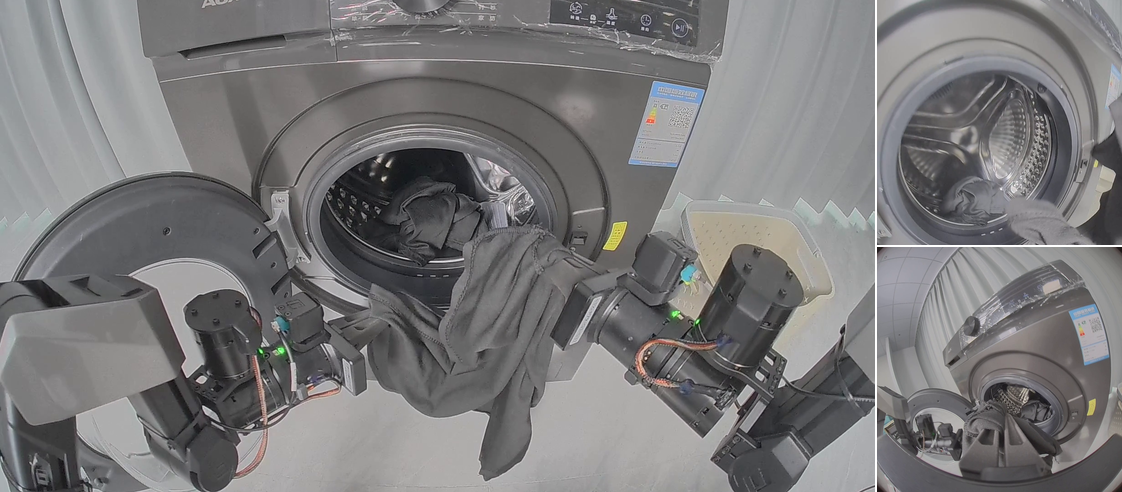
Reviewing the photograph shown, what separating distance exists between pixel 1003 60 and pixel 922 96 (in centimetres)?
9.8

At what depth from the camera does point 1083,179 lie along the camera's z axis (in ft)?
0.951

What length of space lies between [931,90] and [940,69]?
2.3 centimetres

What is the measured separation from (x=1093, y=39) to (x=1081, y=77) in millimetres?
89

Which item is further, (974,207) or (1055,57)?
(974,207)

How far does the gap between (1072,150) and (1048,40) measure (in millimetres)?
204

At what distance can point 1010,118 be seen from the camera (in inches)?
21.13

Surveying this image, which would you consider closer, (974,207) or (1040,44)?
(1040,44)

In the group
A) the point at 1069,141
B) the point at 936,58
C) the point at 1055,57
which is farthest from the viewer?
the point at 1069,141

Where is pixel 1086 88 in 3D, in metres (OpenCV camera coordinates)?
(0.163, -0.075, 0.251)

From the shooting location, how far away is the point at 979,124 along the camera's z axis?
479 millimetres

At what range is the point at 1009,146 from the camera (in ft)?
1.751

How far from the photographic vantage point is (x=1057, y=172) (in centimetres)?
29.6

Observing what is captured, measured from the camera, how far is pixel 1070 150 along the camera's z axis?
0.261m

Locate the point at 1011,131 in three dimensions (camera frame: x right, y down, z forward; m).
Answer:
(0.044, 0.033, 0.538)

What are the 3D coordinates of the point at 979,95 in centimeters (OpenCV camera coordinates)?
(-6.3, -8.7, 48.1)

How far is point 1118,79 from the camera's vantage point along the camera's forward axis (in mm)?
297

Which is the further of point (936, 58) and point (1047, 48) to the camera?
point (1047, 48)

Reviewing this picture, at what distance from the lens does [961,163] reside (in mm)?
468

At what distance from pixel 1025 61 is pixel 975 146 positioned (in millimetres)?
346

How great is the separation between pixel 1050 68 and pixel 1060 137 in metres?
0.141

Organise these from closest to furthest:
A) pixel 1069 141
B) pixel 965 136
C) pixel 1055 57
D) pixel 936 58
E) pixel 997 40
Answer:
1. pixel 936 58
2. pixel 997 40
3. pixel 1055 57
4. pixel 1069 141
5. pixel 965 136

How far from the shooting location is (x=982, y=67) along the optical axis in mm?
171
